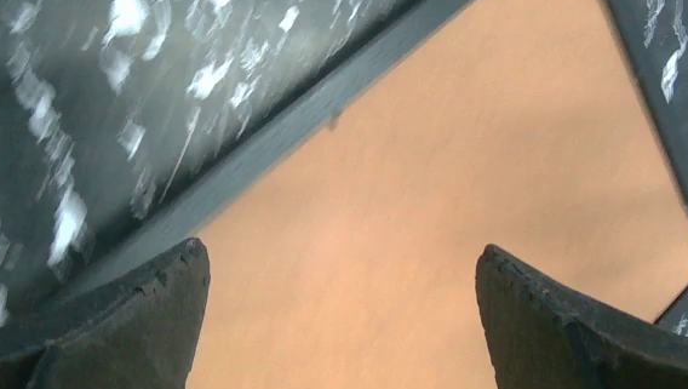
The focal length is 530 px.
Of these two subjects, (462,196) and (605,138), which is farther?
(605,138)

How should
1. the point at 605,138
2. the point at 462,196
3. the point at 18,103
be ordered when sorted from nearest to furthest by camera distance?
the point at 18,103
the point at 462,196
the point at 605,138

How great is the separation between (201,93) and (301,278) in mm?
113

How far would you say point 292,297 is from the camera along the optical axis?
29.4 centimetres

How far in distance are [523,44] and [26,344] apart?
31.8cm

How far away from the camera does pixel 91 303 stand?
9.7cm

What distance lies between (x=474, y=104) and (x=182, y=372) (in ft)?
0.80

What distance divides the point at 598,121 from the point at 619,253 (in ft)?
0.35

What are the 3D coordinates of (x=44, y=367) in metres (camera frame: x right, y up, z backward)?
(-0.041, -0.023, -0.071)

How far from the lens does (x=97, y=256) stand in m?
0.27

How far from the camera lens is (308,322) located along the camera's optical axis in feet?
0.99

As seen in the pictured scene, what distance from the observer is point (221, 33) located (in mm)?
271

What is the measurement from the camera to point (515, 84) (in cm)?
32.8

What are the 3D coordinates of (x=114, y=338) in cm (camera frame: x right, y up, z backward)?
(-4.0, -2.5, -9.2)

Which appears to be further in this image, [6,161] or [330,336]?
[330,336]

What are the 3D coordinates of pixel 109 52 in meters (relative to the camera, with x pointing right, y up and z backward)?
(-0.113, 0.069, -0.253)

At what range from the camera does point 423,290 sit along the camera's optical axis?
329 millimetres

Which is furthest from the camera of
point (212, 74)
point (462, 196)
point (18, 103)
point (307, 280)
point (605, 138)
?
point (605, 138)

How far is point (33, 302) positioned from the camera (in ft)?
0.85

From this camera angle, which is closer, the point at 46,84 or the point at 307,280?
the point at 46,84

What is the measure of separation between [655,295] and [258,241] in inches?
13.38

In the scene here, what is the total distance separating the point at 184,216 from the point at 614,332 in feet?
0.71

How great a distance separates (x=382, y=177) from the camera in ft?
0.99
